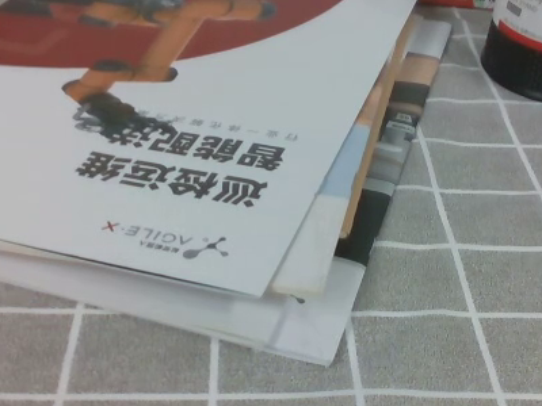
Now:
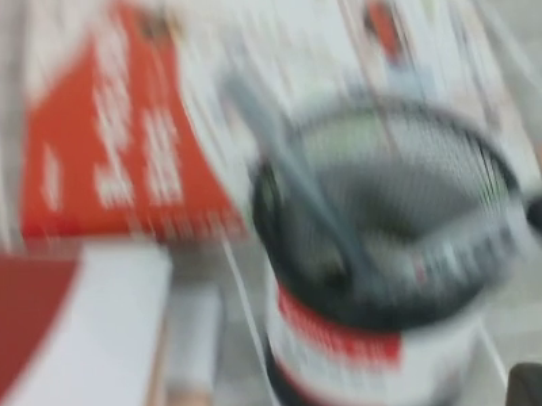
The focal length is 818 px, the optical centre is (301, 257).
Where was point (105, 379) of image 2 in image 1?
[372, 26]
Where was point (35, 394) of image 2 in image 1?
[324, 24]
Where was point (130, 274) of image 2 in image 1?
out of view
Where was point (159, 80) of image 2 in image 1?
out of view
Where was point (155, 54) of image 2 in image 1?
out of view
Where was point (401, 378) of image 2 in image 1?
out of view
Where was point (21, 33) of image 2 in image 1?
out of view
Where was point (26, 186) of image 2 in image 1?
out of view
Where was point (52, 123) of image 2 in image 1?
out of view
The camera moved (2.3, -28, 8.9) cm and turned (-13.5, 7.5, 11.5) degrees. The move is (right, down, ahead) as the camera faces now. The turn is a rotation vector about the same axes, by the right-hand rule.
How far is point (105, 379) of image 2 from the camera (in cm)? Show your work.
Match in image 1: (372, 26)
Lens distortion: small
With the camera's turn undone = (372, 26) rotated by (13.5, -7.5, -11.5) degrees = (193, -200)
Disparity in y = -200 - 379 = -579 px
Pixels from centre = -200 - 257 = -457 px
Depth = (focal length × move down - pixels from centre × move ahead) / disparity = (818 × (-28) - (-457) × 8.9) / (-579) = (-22904 - (-4067.3)) / (-579) = -18836.7 / (-579) = 32.5 cm
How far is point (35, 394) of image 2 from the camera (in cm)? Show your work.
Match in image 1: (324, 24)
Lens distortion: small
With the camera's turn undone = (324, 24) rotated by (13.5, -7.5, -11.5) degrees = (140, -195)
Disparity in y = -195 - 394 = -589 px
Pixels from centre = -195 - 257 = -452 px
Depth = (focal length × move down - pixels from centre × move ahead) / disparity = (818 × (-28) - (-452) × 8.9) / (-589) = (-22904 - (-4022.8)) / (-589) = -18881.2 / (-589) = 32.1 cm
